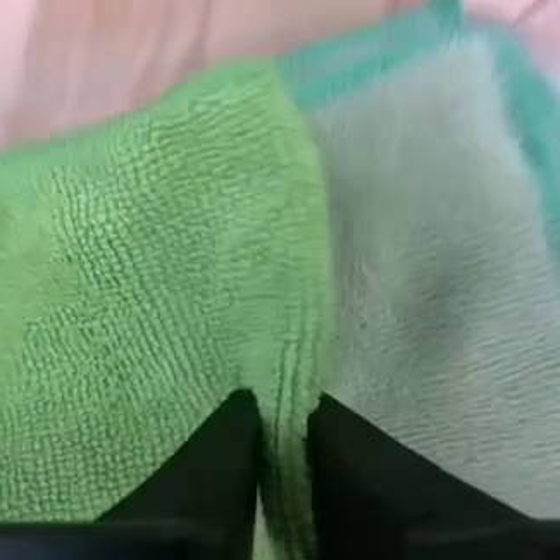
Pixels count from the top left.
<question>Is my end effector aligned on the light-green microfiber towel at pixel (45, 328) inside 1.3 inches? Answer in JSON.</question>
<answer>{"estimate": false}</answer>
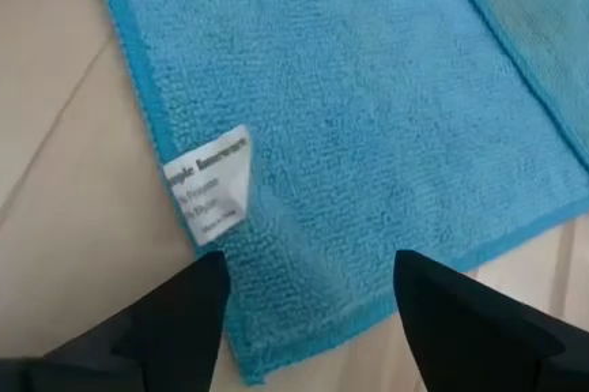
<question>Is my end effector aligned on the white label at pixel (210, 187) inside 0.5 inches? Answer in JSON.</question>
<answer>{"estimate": false}</answer>
